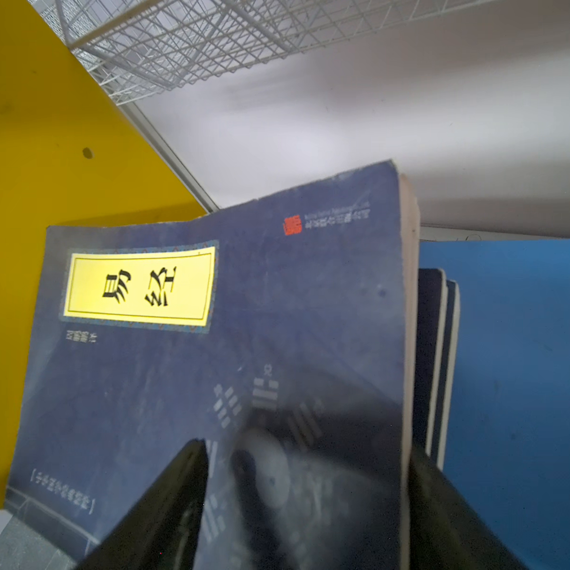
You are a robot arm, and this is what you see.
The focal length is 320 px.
what's the x/y/z offset of the navy book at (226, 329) from the fingertips in cm? camera axes: x forward, y right, z down
(1.6, -2.4, -3.3)

Could you work out the 3D offset from the gripper's fingertips to the yellow label? Three numbers please, in cm, along the camera axes: x forward, y right, z down.
(4.3, -6.1, -4.5)

